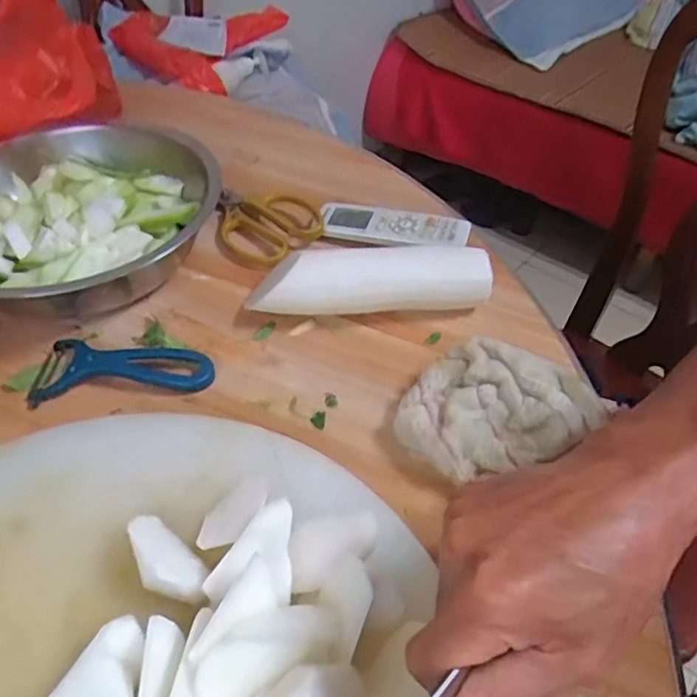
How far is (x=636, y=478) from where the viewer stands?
0.248m

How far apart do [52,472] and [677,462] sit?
36.2 centimetres

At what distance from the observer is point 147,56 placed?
97.0 centimetres

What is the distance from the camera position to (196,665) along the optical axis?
0.288 meters

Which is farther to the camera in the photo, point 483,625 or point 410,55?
point 410,55

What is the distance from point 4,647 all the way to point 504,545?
28.2 centimetres

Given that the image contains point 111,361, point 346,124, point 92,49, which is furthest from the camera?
point 346,124

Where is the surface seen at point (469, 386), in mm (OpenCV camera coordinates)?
(89, 28, 437)

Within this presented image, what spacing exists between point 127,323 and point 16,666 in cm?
28.5

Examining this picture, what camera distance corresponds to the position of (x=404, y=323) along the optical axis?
0.531 m

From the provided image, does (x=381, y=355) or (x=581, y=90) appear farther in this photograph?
(x=581, y=90)

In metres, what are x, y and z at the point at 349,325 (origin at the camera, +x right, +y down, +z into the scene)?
(0.001, -0.020, 0.532)

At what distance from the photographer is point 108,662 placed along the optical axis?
0.302 metres

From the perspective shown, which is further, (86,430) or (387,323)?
(387,323)

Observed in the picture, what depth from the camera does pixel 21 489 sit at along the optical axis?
38.0 centimetres

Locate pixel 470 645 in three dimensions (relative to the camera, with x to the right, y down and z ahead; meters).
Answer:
(0.046, 0.113, 0.223)

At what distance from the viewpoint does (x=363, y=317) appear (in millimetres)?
530

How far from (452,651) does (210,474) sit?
0.715 feet

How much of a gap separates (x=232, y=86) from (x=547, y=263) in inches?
38.53

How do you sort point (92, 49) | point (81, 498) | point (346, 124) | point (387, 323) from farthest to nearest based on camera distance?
1. point (346, 124)
2. point (92, 49)
3. point (387, 323)
4. point (81, 498)

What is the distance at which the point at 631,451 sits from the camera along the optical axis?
10.26 inches

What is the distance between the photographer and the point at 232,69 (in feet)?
3.361

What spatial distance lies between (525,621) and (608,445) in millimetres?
93
